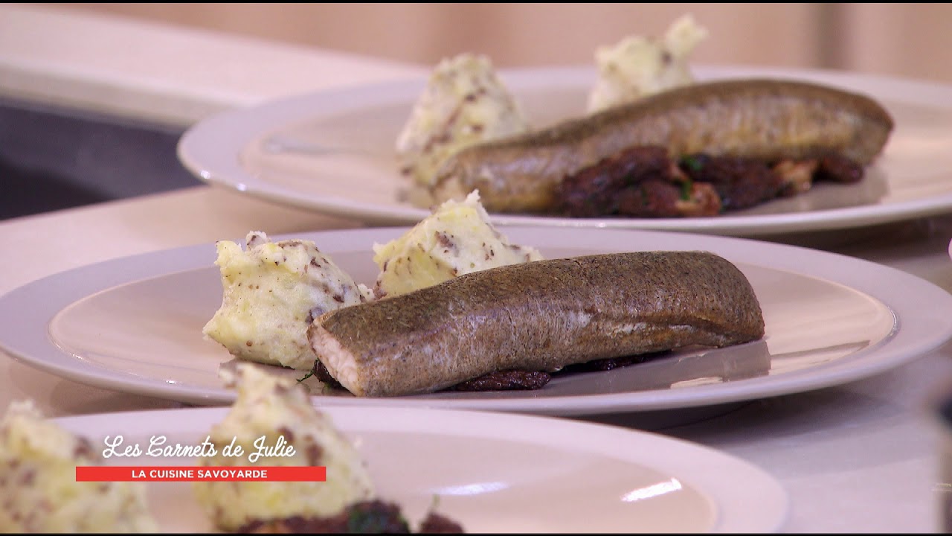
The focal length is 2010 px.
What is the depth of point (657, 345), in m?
0.764
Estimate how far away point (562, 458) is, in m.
0.607
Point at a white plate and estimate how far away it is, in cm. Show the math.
Position in the image: (502, 470)
Edge pixels: (62, 419), (782, 493)
Span in the image = √((782 − 62)² + (493 − 419)²) = 724 px
Physical span ≈ 21.7 cm
Distance from the camera = focal length × physical span / span in the image = 2010 × 21.7 / 724 = 60.2 cm
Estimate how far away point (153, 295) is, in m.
0.843
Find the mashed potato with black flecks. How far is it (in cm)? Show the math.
Position in the image: (306, 441)
Edge pixels: (223, 375), (343, 508)
Span in the image = √((343 − 223)² + (508 − 375)²) = 179 px
Physical span ≈ 5.2 cm
Distance from the camera = focal length × physical span / span in the image = 2010 × 5.2 / 179 = 58.4 cm
